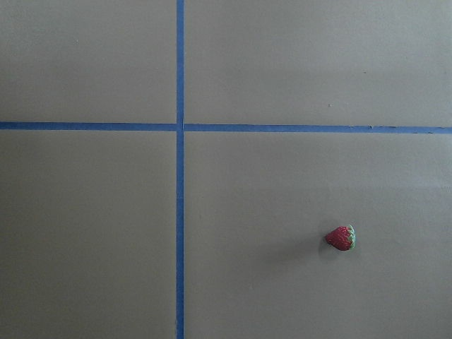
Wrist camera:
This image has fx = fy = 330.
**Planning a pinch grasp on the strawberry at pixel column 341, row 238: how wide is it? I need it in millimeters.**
37

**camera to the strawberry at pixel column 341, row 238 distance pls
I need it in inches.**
16.5

